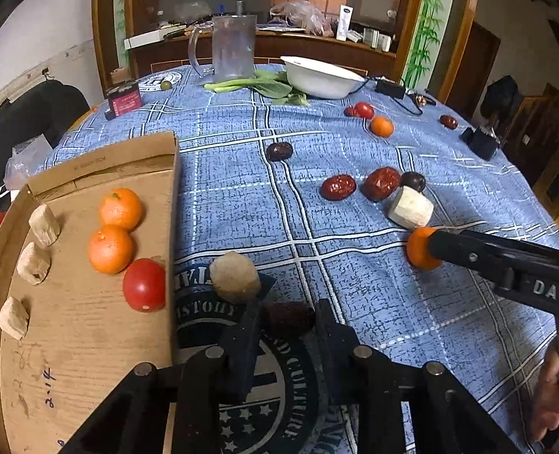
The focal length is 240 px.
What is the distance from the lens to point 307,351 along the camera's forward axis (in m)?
0.121

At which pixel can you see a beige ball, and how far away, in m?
(234, 276), 0.132 m

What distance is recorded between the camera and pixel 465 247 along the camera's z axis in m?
0.111

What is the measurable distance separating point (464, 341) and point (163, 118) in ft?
1.391

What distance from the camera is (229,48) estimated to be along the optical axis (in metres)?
0.332

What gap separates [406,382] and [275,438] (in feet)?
0.257

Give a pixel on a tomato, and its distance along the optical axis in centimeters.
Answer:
(144, 285), 11.1 centimeters

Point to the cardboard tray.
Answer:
(79, 340)

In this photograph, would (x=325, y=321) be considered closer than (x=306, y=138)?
Yes

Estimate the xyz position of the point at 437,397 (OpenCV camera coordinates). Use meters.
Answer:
(0.044, 0.048, 0.044)

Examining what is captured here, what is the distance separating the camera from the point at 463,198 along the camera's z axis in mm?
229

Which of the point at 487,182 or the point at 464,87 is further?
the point at 464,87

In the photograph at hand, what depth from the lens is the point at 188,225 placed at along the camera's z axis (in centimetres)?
17.4

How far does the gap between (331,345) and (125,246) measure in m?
0.137

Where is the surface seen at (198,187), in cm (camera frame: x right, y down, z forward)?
(-7.2, -3.6, 20.4)

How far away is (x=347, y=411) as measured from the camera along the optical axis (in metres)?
0.096

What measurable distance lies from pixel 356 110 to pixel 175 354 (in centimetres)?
36.6

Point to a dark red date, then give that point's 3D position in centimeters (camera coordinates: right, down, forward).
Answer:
(288, 319), at (0.4, 4.5, 11.1)

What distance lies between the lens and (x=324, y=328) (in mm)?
90

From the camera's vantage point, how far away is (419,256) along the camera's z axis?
0.152 meters

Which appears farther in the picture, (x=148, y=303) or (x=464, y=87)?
(x=464, y=87)
